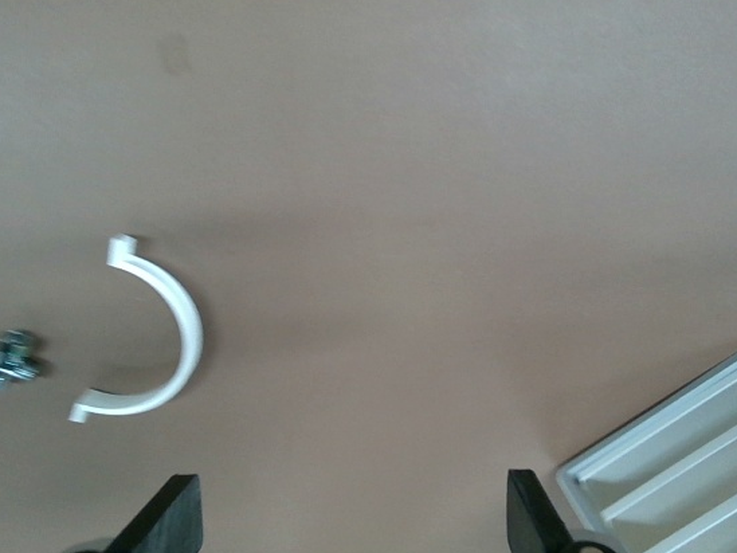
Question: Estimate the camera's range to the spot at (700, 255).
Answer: roughly 50.3 centimeters

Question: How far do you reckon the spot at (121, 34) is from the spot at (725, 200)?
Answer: roughly 56.8 centimeters

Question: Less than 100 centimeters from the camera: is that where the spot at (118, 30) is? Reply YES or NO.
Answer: YES

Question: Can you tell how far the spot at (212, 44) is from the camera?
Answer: roughly 44.5 centimeters

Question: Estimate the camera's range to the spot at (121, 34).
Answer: roughly 44.2 centimeters

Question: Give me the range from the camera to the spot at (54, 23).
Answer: roughly 44.0 centimeters

